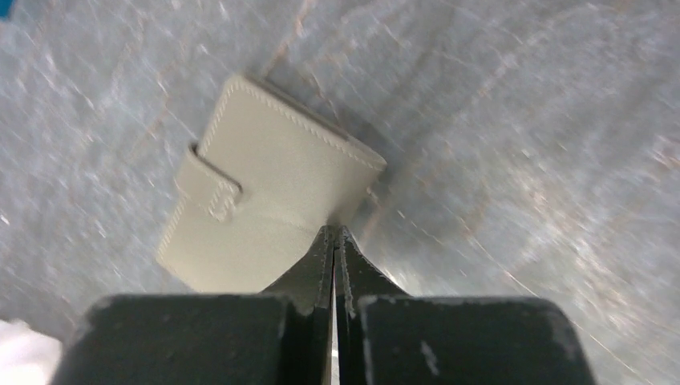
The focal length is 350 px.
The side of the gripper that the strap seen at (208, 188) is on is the left.
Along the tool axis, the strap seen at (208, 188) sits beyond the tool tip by 0.7 inches.
